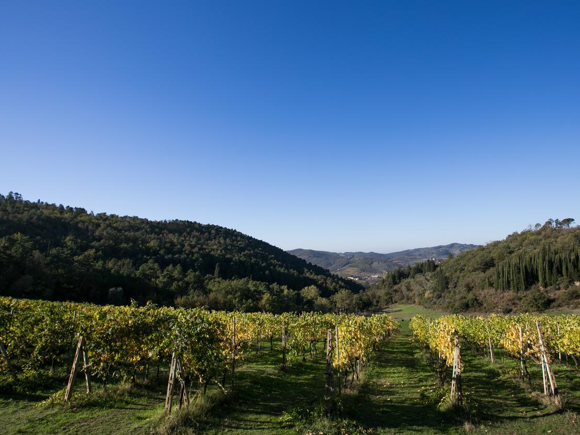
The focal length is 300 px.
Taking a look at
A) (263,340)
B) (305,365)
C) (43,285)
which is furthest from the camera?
(43,285)

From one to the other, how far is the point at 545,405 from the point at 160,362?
15.0 meters

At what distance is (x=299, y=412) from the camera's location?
32.9 feet

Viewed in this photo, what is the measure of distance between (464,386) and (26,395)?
17.5m

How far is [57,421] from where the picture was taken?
8.75m

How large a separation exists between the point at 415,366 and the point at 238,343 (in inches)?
462

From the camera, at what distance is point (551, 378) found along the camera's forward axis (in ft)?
33.9

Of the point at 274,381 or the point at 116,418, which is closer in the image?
the point at 116,418

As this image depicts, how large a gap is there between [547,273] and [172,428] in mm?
85522

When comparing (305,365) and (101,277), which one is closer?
(305,365)

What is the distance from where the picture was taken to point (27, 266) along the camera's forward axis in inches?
1888

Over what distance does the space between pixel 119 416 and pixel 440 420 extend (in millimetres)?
10158

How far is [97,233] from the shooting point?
238ft

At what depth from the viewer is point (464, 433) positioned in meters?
8.81

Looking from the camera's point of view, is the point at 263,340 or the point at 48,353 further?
the point at 263,340

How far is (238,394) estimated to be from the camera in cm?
1181

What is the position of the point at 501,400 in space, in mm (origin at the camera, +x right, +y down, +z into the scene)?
(8413, 7291, 11517)

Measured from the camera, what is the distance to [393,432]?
8902 millimetres

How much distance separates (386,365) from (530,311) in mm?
59178

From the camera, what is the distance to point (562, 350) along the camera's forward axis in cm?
1383

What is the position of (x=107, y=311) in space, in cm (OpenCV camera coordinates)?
(-748, 387, 1286)

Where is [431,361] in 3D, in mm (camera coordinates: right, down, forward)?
(9062, 9139, 18692)

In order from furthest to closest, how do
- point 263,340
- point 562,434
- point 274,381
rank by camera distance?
1. point 263,340
2. point 274,381
3. point 562,434
